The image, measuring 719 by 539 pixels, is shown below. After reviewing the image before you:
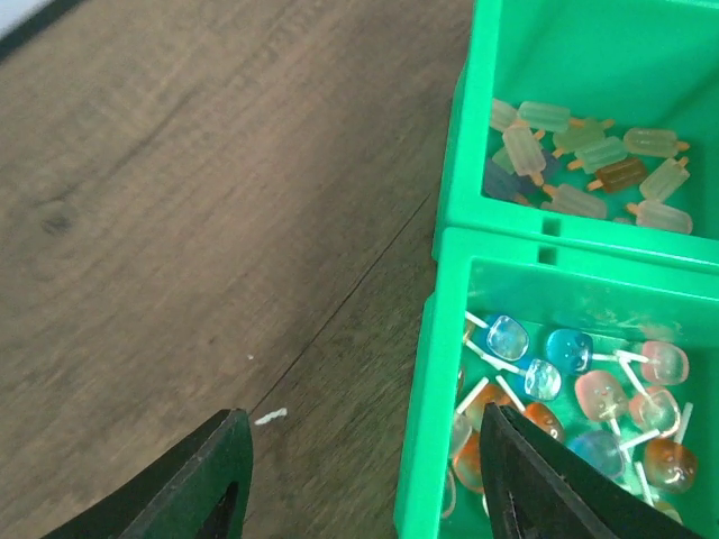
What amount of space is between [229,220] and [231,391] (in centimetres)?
8.4

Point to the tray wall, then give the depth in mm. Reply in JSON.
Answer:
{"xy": [421, 427], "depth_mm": 129}

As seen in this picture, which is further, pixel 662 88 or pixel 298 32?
pixel 298 32

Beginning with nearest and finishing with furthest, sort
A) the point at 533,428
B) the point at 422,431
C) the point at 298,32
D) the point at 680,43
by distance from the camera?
the point at 533,428
the point at 422,431
the point at 680,43
the point at 298,32

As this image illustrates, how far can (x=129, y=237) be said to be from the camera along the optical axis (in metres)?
0.22

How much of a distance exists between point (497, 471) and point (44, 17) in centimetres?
31.8

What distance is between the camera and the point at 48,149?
0.23 m

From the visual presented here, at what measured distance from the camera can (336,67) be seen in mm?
248

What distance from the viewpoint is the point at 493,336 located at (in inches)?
8.11

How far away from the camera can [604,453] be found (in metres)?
0.20

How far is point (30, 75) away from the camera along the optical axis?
0.24 meters

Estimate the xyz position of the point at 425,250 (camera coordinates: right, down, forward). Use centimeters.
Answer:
(3.1, -1.1, 22.5)

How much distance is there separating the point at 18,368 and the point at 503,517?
222 millimetres

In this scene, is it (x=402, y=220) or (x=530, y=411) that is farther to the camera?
(x=402, y=220)

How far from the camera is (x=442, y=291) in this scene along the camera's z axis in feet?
0.46

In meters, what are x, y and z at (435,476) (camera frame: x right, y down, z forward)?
(0.020, 0.058, 0.125)

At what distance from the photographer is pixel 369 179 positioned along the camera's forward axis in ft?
0.76

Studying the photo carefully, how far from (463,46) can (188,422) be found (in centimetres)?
25.1
